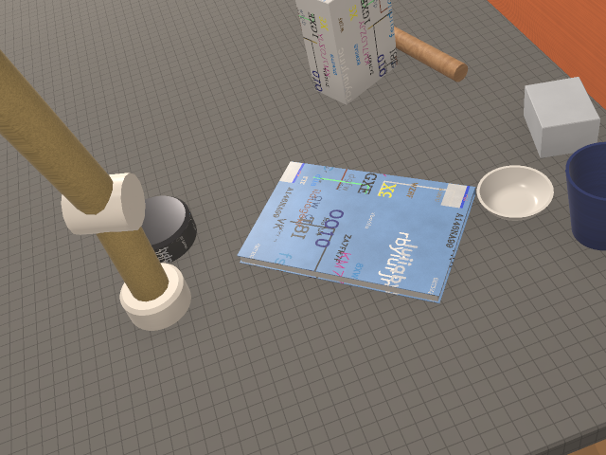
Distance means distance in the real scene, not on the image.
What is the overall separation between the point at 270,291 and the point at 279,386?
0.375ft

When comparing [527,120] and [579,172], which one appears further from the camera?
[527,120]

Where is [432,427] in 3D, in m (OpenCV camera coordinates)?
(0.111, 0.171, 0.610)

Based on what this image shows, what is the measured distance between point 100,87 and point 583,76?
94.9 cm

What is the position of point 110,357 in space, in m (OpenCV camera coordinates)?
(-0.197, 0.133, 0.725)

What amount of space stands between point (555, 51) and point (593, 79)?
0.450ft

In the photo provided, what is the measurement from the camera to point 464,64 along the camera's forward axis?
0.907 m

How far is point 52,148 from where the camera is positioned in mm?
538

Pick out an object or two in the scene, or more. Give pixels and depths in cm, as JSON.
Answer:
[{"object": "bowl", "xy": [515, 192], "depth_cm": 76.8}, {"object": "book", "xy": [362, 229], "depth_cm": 76.1}, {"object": "box", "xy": [561, 117], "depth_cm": 77.5}]

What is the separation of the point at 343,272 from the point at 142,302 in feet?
0.677

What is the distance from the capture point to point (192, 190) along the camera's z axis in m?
0.876

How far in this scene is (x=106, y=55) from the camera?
1134 millimetres

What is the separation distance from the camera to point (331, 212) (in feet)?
2.582

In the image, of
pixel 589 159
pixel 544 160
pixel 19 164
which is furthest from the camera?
pixel 19 164

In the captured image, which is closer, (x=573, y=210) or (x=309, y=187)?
(x=573, y=210)

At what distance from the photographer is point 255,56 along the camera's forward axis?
1.051 m

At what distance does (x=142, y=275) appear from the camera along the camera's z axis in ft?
2.274

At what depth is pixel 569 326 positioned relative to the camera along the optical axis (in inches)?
25.61
